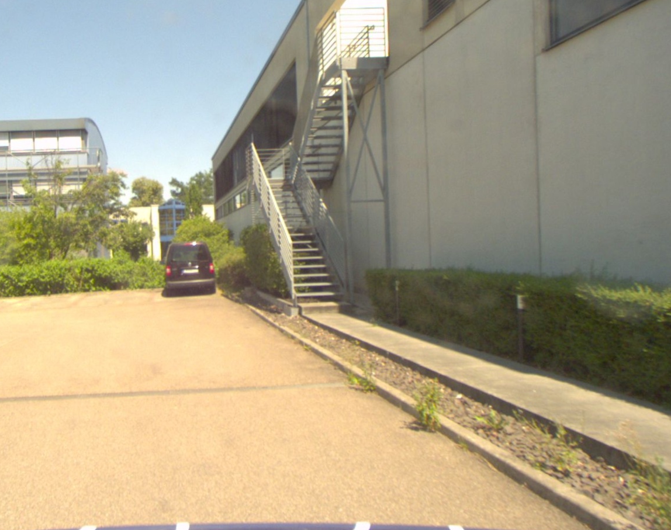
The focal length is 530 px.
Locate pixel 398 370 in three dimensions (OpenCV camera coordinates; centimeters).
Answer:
(61, 121, 659)

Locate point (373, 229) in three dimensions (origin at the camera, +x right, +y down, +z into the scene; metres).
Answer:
(0.67, -0.81, 12.97)

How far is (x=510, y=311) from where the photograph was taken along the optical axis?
6469 millimetres

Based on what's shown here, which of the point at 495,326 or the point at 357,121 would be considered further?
the point at 357,121

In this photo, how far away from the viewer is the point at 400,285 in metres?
8.74

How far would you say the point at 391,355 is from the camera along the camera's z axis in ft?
24.3

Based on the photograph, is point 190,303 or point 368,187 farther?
point 190,303

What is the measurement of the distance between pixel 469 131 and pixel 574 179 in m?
2.31

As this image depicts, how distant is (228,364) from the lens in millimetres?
7778

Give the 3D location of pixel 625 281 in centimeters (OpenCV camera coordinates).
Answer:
(287, 18, 676)

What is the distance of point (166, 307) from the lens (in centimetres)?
1528

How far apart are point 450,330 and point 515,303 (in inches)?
50.7

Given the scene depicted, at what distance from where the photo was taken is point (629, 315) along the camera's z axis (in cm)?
509

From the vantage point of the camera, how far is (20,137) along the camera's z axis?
2882 centimetres

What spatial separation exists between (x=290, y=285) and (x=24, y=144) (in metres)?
26.6

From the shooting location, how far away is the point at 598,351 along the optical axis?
17.4 feet

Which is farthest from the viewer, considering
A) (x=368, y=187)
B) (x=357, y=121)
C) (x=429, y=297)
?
(x=368, y=187)

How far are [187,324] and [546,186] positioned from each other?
7663 mm

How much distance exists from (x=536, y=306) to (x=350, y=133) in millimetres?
9029

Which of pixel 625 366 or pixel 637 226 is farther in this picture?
pixel 637 226

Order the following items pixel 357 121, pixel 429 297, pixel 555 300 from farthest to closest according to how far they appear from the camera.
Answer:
pixel 357 121, pixel 429 297, pixel 555 300

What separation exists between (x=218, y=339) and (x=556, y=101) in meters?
6.37

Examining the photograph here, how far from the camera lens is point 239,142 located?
1278 inches
